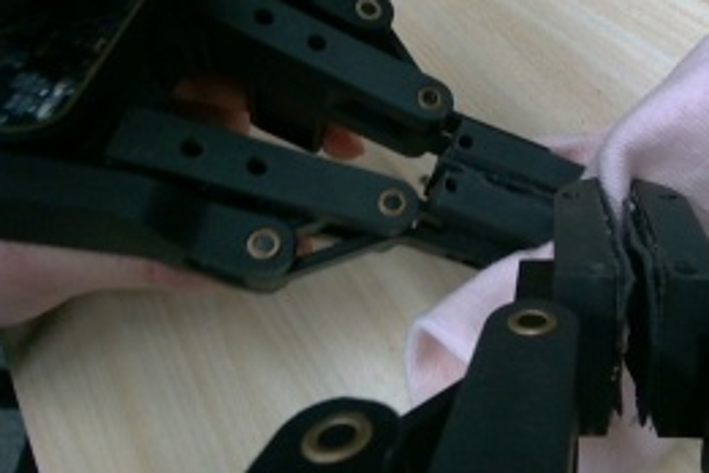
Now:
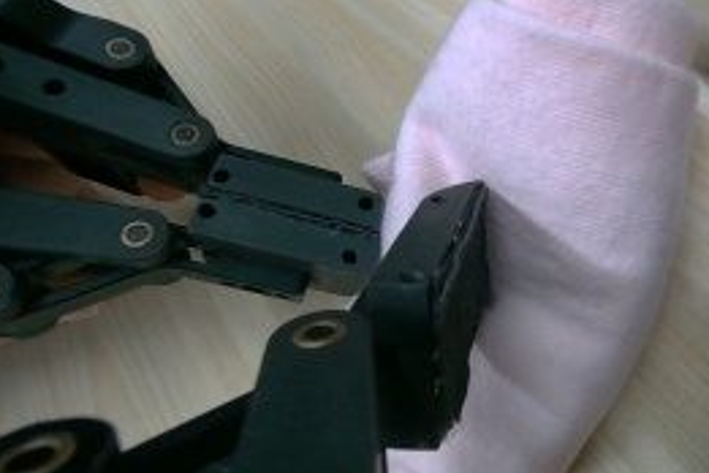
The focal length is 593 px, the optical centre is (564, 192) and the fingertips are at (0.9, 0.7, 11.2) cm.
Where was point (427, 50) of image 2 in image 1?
[572, 36]
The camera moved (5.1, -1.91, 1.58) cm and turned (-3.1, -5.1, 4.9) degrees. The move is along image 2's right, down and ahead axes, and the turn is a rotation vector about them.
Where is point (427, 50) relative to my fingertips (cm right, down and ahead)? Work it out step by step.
In image 1: (572, 36)
Lens distortion: small
Corrected for the turn = (572, 36) rotated by (3.1, 5.1, -4.9) degrees = (610, -2)
Shift in x = 610 - 427 = 183 px
Pixels from centre = 610 - 564 = 46 px
Depth = (focal length * move right - pixels from centre * move ahead) / shift = (593 * 5.1 - 46 * 1.58) / 183 = (3024.3 - 72.68) / 183 = 2951.62 / 183 = 16.1 cm
Right of the camera = (x - centre x) * depth / focal length = (427 - 564) * 16.1 / 593 = -3.7 cm
Down from the camera = (y - centre y) * depth / focal length = (50 - 192) * 16.1 / 593 = -3.9 cm
Offset = (right, down, depth) - fingertips = (-3.7, -3.9, 16.1) - (0.9, 0.7, 11.2) = (-4.6, -4.6, 4.9) cm
Between the fingers? no
